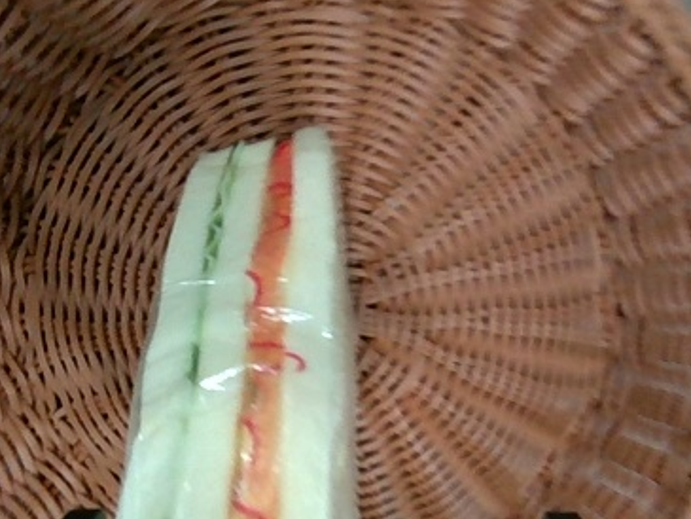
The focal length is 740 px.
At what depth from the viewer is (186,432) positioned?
0.584 ft

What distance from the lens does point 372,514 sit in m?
0.27

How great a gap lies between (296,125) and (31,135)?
9.0cm

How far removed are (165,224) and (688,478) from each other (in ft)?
0.65

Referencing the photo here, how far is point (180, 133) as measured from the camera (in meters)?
0.26

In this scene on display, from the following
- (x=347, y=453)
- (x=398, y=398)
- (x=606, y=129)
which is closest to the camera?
(x=347, y=453)

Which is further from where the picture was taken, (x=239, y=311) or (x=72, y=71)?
(x=72, y=71)

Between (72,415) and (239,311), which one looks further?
(72,415)

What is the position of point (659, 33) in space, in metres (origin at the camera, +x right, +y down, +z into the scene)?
(0.092, -0.066, 0.211)

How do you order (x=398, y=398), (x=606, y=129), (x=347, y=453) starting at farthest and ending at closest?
(x=398, y=398) → (x=606, y=129) → (x=347, y=453)

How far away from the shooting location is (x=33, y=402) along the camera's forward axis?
27.2 cm

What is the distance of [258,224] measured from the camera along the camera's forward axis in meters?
0.22

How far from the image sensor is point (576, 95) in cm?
24.6

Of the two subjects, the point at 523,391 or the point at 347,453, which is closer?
the point at 347,453

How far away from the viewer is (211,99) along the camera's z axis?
0.860 ft

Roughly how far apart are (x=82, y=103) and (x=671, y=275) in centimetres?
21.0

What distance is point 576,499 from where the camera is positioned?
0.26m

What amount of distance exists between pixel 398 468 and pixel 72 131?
16.7 centimetres

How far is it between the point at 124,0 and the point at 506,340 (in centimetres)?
17.2

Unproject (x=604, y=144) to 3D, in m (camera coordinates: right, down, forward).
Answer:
(0.089, -0.039, 0.249)

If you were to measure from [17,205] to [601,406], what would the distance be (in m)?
0.22

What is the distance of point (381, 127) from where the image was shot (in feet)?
0.85

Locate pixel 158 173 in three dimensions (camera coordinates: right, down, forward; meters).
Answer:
(-0.066, -0.030, 0.265)
